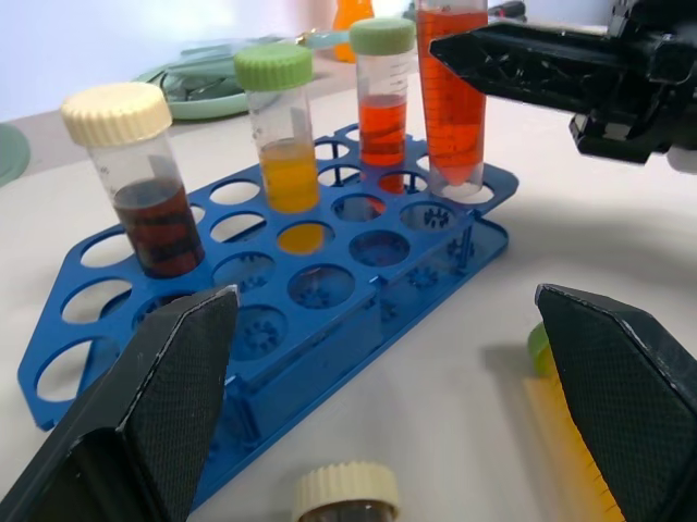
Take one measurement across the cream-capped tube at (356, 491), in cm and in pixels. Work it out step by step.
Physical span ≈ 3.2 cm
Edge pixels: (295, 491), (398, 491)
Apparent span = 398 - 295 = 103 px
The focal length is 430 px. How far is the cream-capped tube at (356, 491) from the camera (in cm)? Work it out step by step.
Distance = focal length × physical span / apparent span = 430 × 3.2 / 103 = 13.4 cm
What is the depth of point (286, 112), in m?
0.189
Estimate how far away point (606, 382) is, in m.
0.075
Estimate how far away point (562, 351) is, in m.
0.091
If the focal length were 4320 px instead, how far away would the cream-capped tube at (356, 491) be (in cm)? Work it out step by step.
Distance = focal length × physical span / apparent span = 4320 × 3.2 / 103 = 134.2 cm
